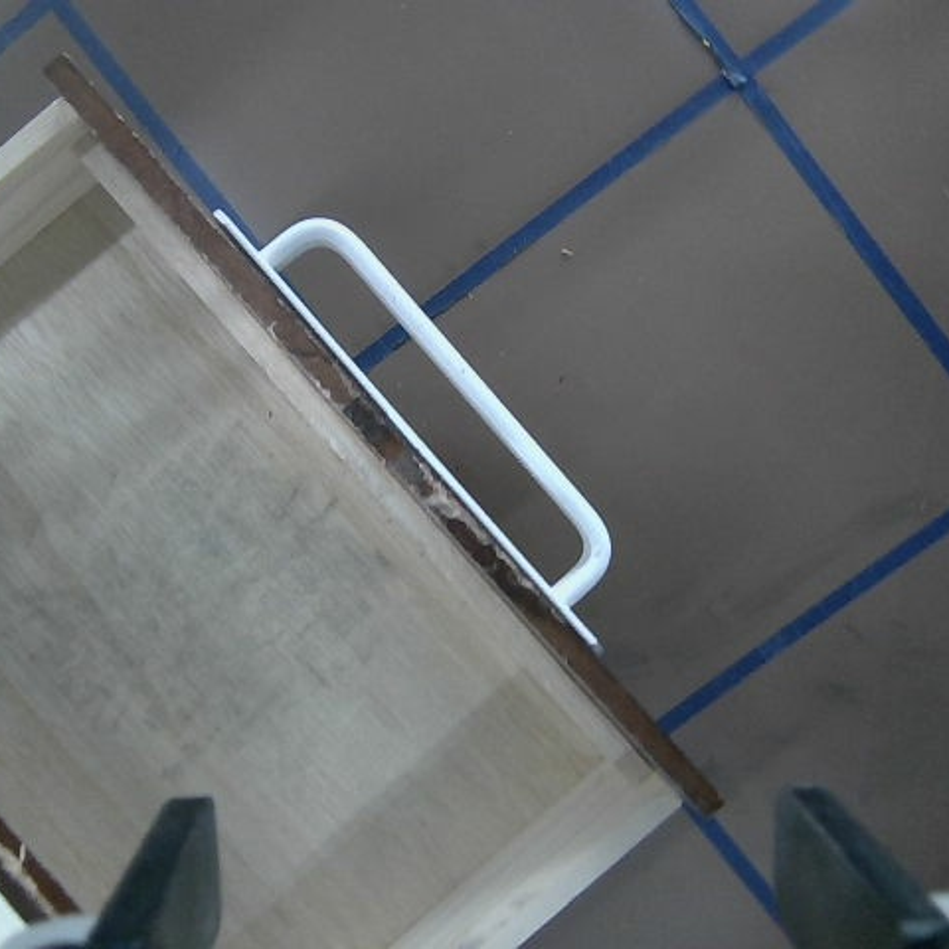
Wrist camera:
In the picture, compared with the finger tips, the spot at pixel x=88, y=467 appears higher.
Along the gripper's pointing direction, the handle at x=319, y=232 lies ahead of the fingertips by 16.6 centimeters.
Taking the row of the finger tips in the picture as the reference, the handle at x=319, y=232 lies above it.
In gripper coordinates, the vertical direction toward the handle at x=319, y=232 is up.
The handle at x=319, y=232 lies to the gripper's left.
